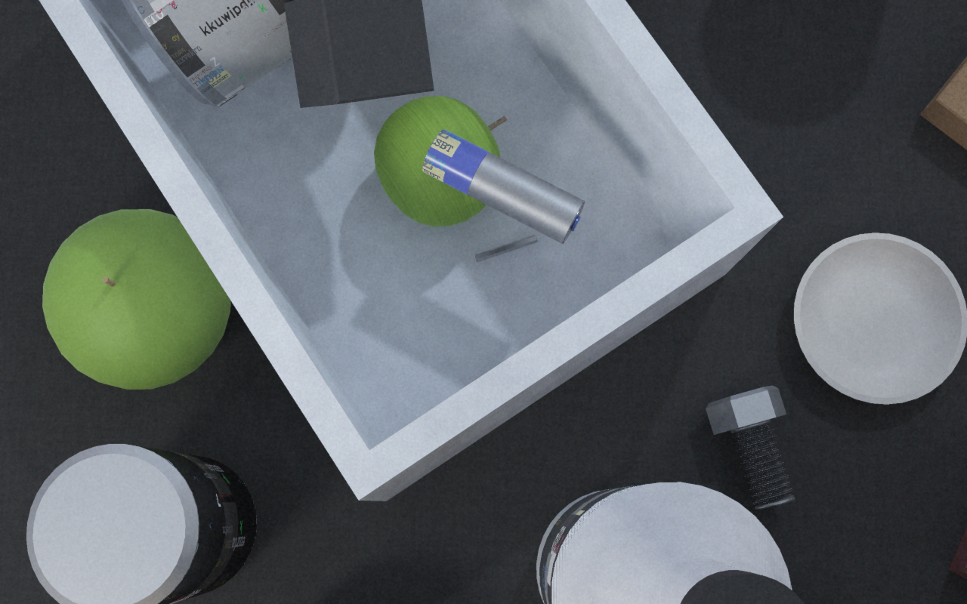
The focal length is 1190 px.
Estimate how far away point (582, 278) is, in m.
0.588
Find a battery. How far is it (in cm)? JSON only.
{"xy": [503, 186], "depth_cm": 51.1}
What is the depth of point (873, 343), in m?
0.580
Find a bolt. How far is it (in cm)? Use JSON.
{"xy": [755, 439], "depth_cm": 55.5}
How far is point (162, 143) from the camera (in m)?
0.480
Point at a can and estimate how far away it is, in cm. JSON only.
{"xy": [138, 526], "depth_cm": 45.2}
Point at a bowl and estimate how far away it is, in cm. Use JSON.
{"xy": [880, 318], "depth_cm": 58.3}
